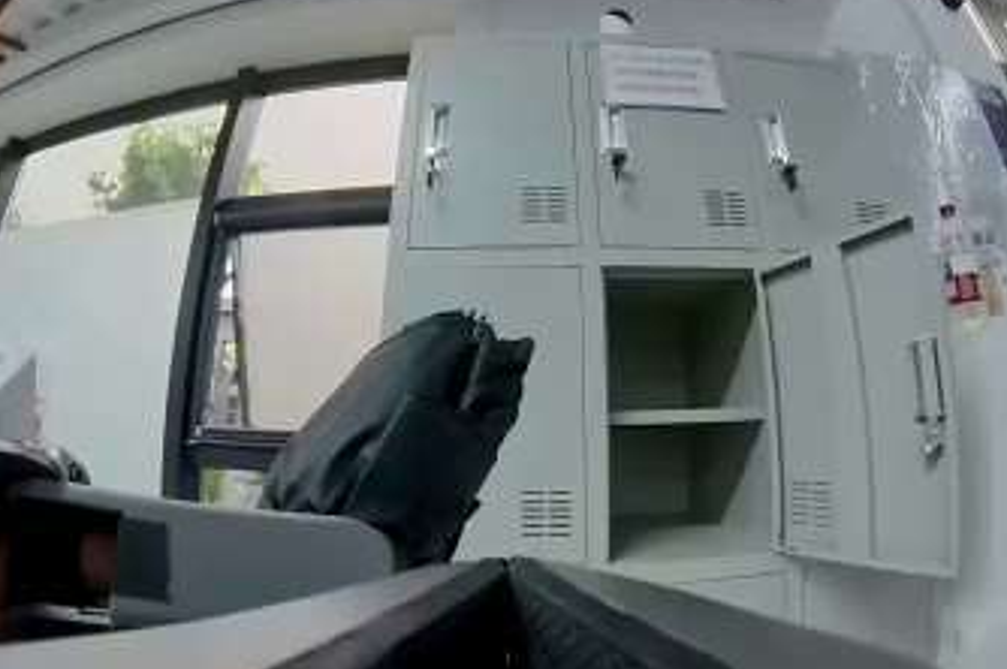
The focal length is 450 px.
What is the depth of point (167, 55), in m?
1.482
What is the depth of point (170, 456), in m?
1.258
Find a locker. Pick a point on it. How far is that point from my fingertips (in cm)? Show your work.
Where the fingertips would meet: at (479, 548), depth: about 10.7 cm
Locker: at (492, 176), depth: about 69.4 cm
Forward = object depth - fingertip depth = 69.4 - 10.7 = 58.7 cm
Right of the fingertips: about -1.6 cm
Down from the fingertips: about -30.3 cm
Straight-line distance = sqrt(forward^2 + right^2 + down^2) = sqrt(58.7^2 + (-1.6)^2 + (-30.3)^2) = 66.1 cm
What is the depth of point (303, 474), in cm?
15.2
